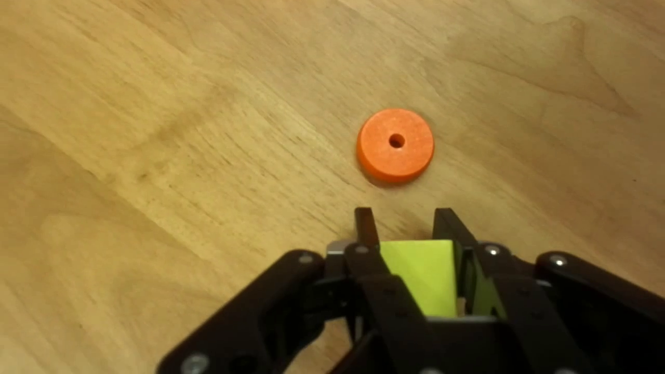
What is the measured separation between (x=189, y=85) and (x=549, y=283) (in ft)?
0.598

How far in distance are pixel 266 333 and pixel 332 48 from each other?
0.159m

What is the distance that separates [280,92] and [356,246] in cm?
10.5

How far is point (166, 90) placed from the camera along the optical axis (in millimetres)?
197

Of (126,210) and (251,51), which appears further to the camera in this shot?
(251,51)

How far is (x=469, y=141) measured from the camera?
194 millimetres

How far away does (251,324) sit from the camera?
0.298 ft

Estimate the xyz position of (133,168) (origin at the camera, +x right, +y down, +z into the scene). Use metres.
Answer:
(-0.098, -0.011, 0.187)

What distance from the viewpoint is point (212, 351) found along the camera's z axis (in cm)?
8.3

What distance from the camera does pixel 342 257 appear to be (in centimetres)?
13.0

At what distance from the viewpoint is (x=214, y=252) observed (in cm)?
17.9

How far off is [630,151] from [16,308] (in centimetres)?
30.4

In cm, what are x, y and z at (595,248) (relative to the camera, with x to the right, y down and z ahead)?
(12.5, 2.8, 18.3)

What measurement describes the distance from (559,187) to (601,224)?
26 millimetres

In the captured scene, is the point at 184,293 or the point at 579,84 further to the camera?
the point at 579,84

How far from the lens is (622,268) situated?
0.181 m

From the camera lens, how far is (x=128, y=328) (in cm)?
17.0

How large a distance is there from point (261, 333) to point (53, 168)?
0.160 meters

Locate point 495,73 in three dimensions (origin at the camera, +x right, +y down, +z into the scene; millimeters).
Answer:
(87, -62, 204)

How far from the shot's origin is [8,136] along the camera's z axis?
0.189 meters
